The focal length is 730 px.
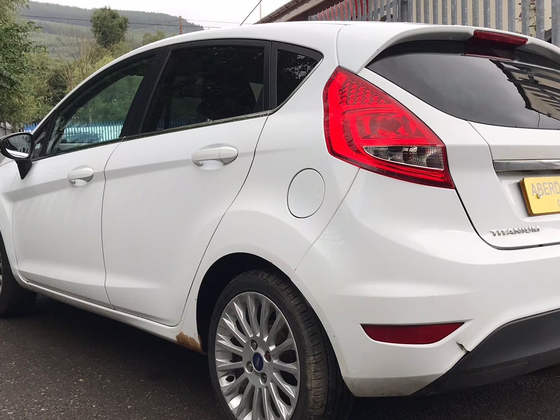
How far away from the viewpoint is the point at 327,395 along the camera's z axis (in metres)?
2.51

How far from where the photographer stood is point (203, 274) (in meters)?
2.93

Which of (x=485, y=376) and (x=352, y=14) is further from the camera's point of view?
(x=352, y=14)

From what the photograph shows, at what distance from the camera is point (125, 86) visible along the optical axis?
3.76 metres

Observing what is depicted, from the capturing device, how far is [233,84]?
10.1 feet

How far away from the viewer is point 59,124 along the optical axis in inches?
169

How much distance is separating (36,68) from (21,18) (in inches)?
94.7

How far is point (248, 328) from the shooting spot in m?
2.77

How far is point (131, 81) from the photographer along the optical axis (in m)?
3.72

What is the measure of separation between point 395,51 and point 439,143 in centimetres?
45

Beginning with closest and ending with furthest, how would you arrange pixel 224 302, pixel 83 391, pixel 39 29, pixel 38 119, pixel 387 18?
pixel 224 302 < pixel 83 391 < pixel 387 18 < pixel 39 29 < pixel 38 119

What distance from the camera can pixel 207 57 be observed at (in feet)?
10.8

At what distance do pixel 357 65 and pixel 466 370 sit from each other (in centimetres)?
111

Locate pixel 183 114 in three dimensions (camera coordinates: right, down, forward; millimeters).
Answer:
(-430, -423, 3267)

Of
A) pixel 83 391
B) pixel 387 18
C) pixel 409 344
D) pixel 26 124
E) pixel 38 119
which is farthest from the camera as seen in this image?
pixel 38 119

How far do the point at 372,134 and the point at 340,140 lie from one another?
11cm

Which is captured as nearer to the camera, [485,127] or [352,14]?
[485,127]

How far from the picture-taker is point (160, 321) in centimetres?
322

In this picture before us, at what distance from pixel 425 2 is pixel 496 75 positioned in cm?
388

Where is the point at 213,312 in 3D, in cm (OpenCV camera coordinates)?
(-27, 42, 296)

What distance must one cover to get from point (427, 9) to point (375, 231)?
4.51 m

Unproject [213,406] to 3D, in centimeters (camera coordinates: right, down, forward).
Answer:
(-30, 89, 328)

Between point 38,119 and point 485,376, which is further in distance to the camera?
point 38,119
